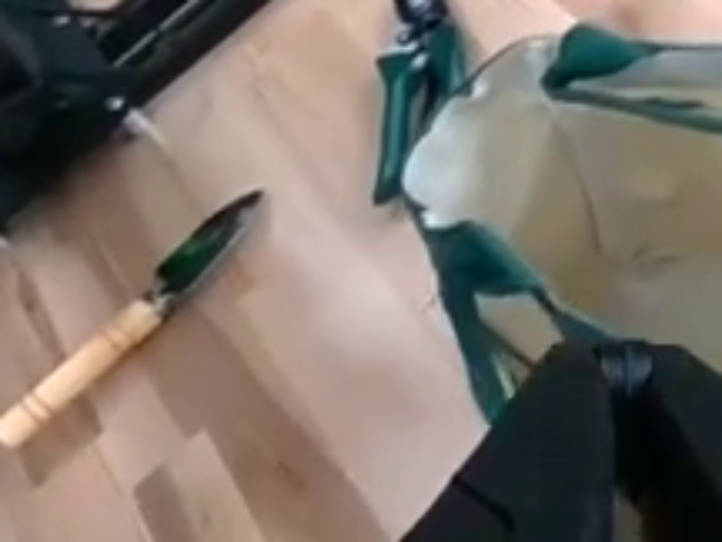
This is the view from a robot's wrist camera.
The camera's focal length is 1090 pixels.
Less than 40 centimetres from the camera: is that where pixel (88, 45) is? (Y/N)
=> N
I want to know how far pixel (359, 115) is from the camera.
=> It's roughly 58.3 centimetres from the lens.
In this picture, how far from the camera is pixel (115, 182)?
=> About 64.9 centimetres from the camera.
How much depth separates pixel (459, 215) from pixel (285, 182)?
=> 24.6 centimetres behind.
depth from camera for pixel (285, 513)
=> Roughly 48.7 centimetres from the viewpoint.
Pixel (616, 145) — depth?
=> 37.3 centimetres, roughly.
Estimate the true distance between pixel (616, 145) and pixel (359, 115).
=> 23.1 centimetres or so.
